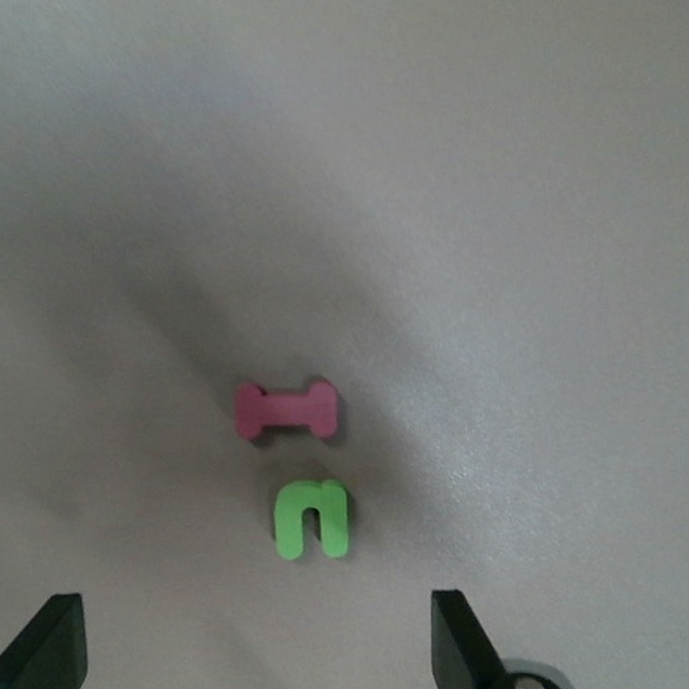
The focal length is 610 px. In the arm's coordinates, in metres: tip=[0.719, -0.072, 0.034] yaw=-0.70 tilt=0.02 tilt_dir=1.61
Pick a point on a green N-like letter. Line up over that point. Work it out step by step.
Green N-like letter: at (324, 496)
Where the gripper would land: (266, 547)
Gap right in the picture: about 0.019 m
Gap up in the picture: about 0.020 m
Picture right, in the arm's axes = (cos(yaw), sin(yaw)) = (cos(-0.70), sin(-0.70)) = (0.765, -0.644)
Picture up, in the arm's axes = (-sin(yaw), cos(yaw)) = (0.644, 0.765)
Move = gap right * picture right + gap up * picture up = 0.019 * (0.765, -0.644) + 0.020 * (0.644, 0.765) = (0.027, 0.003) m
Goal = tip + move = (0.719, -0.072) + (0.027, 0.003) = (0.746, -0.069) m
Length of the move = sqrt(0.027^2 + 0.003^2) = 0.027 m
Already lined up (within 0.02 m)? 0.027 >= 0.02, so no
